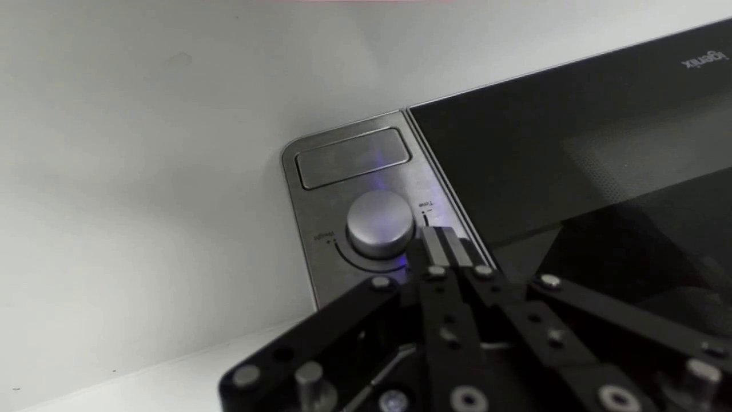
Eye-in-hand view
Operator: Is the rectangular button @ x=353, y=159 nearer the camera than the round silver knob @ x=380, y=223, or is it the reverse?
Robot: round silver knob
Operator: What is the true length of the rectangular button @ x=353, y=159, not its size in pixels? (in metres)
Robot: 0.06
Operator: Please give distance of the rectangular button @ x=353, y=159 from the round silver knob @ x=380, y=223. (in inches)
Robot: 2
